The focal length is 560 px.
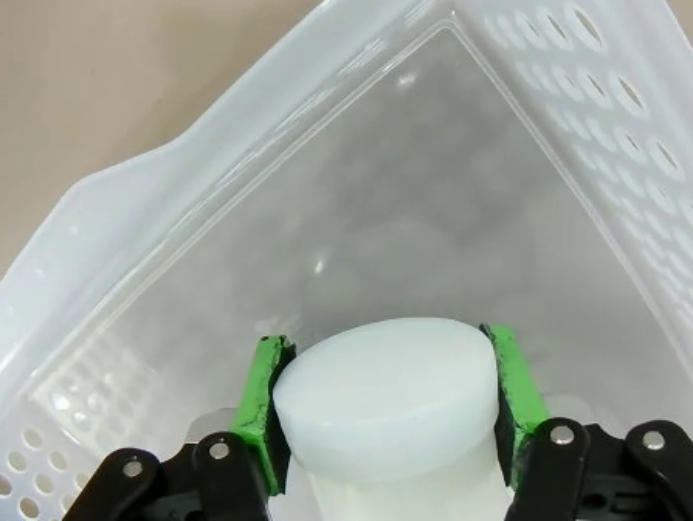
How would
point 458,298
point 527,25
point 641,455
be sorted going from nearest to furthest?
point 641,455, point 527,25, point 458,298

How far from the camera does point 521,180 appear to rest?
0.469ft

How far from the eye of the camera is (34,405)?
0.168 meters

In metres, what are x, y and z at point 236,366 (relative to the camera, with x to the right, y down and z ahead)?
(-0.034, 0.033, 0.169)

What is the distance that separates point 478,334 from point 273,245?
60 millimetres

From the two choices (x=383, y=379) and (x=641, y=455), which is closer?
(x=641, y=455)

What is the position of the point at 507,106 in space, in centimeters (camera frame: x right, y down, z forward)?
(4.1, -3.9, 13.5)

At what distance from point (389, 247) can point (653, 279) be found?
0.081 meters

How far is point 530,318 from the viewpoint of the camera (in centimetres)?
16.0

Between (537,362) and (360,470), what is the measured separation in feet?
0.252

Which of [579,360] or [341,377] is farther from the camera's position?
[579,360]

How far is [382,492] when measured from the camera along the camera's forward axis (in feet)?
0.388

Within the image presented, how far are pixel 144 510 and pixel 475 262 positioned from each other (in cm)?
10.6

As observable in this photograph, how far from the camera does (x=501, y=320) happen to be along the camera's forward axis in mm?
160

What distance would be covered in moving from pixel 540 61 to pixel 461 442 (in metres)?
0.088

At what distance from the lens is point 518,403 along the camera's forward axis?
112 mm

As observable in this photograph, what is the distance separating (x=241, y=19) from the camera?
128 millimetres

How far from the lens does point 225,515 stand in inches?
3.39

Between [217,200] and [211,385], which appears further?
[211,385]

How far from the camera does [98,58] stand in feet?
0.435

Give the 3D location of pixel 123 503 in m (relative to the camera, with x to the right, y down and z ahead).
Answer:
(-0.040, 0.043, 0.089)

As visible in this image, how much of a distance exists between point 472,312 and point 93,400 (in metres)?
0.130

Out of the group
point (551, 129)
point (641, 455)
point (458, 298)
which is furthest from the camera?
point (458, 298)
